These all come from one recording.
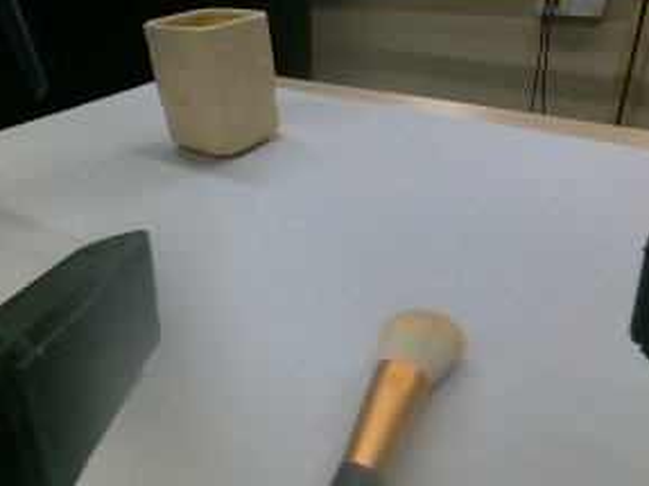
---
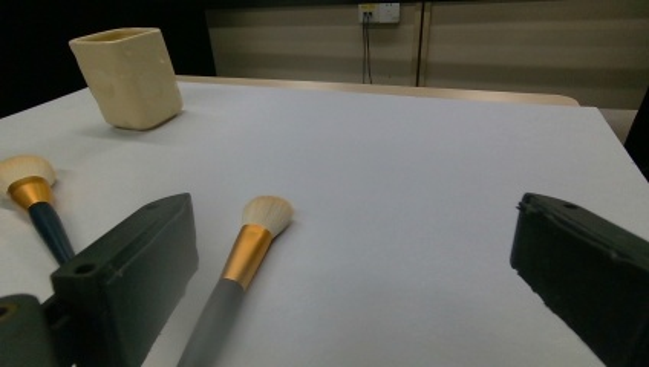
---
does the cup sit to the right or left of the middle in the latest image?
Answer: Left
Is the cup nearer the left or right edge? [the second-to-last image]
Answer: Left
